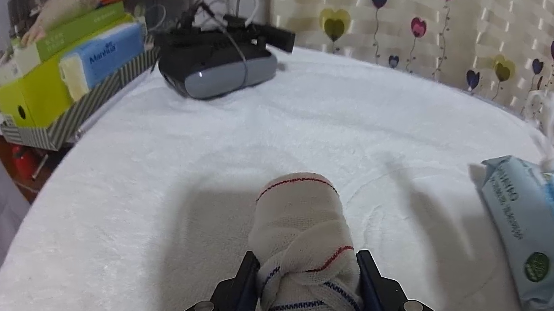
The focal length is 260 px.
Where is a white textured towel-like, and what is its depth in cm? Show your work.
Pixel: (301, 237)
Edge pixels: (260, 268), (353, 250)
Size in pixels = √((353 − 260)² + (268 − 250)²) = 95 px
Actual size ≈ 3.7 cm
Depth = focal length × actual size / size in pixels = 260 × 3.7 / 95 = 10.1 cm
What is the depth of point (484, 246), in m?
0.176
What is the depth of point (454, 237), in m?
0.179
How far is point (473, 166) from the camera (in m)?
0.245
